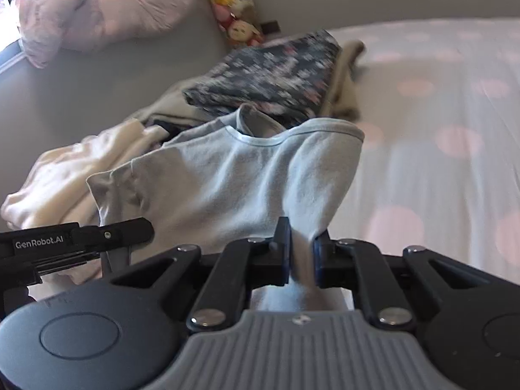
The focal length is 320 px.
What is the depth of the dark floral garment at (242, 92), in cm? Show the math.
Actual size ≈ 24.8 cm
Endpoints: (190, 104), (332, 72)
Size in the image = √((332 − 190)² + (104 − 72)²) = 146 px
Distance = focal length × actual size / size in the image = 320 × 24.8 / 146 = 54.4 cm
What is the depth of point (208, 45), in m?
2.033
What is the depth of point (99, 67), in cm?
130.8
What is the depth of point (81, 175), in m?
0.400
